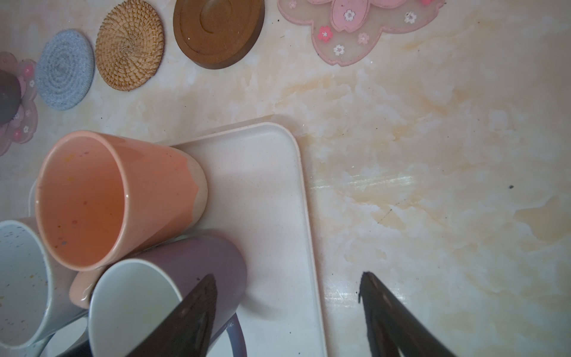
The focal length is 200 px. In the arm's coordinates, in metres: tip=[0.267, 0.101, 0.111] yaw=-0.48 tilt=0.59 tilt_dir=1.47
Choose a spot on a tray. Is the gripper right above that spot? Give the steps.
Tray: pixel (248, 159)
Going straight down, the gripper lands at: (311, 240)
Offset right in the picture ~ -0.065 m
Offset up in the picture ~ 0.073 m
Picture right, in the arm's axes = (cos(yaw), sin(yaw)) = (cos(-0.48), sin(-0.48)) = (0.887, -0.462)
Picture up, in the arm's axes = (-sin(yaw), cos(yaw)) = (0.462, 0.887)
Move = offset right * picture right + offset up * picture up = -0.065 * (0.887, -0.462) + 0.073 * (0.462, 0.887) = (-0.024, 0.095) m
Goal = tip + move = (0.267, 0.101) + (-0.024, 0.095) = (0.243, 0.196) m
Length of the move = sqrt((-0.024)**2 + 0.095**2) = 0.098 m
Lined up (within 0.02 m)? 0.098 >= 0.02, so no
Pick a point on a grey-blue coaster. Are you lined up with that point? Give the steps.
Grey-blue coaster: pixel (66, 67)
Going straight down, the gripper lands at: (311, 240)
Offset right in the picture ~ -0.338 m
Offset up in the picture ~ 0.197 m
Picture right, in the arm's axes = (cos(yaw), sin(yaw)) = (cos(-0.48), sin(-0.48)) = (0.887, -0.462)
Picture up, in the arm's axes = (-sin(yaw), cos(yaw)) = (0.462, 0.887)
Move = offset right * picture right + offset up * picture up = -0.338 * (0.887, -0.462) + 0.197 * (0.462, 0.887) = (-0.209, 0.331) m
Goal = tip + move = (0.267, 0.101) + (-0.209, 0.331) = (0.058, 0.432) m
Length of the move = sqrt((-0.209)**2 + 0.331**2) = 0.391 m
Lined up (within 0.02 m)? 0.391 >= 0.02, so no
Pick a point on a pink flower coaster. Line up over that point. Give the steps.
Pink flower coaster: pixel (349, 24)
Going straight down, the gripper lands at: (311, 240)
Offset right in the picture ~ 0.037 m
Offset up in the picture ~ 0.192 m
Picture right, in the arm's axes = (cos(yaw), sin(yaw)) = (cos(-0.48), sin(-0.48)) = (0.887, -0.462)
Picture up, in the arm's axes = (-sin(yaw), cos(yaw)) = (0.462, 0.887)
Move = offset right * picture right + offset up * picture up = 0.037 * (0.887, -0.462) + 0.192 * (0.462, 0.887) = (0.122, 0.153) m
Goal = tip + move = (0.267, 0.101) + (0.122, 0.153) = (0.389, 0.254) m
Length of the move = sqrt(0.122**2 + 0.153**2) = 0.196 m
Lined up before the move (within 0.02 m)? 0.196 >= 0.02, so no
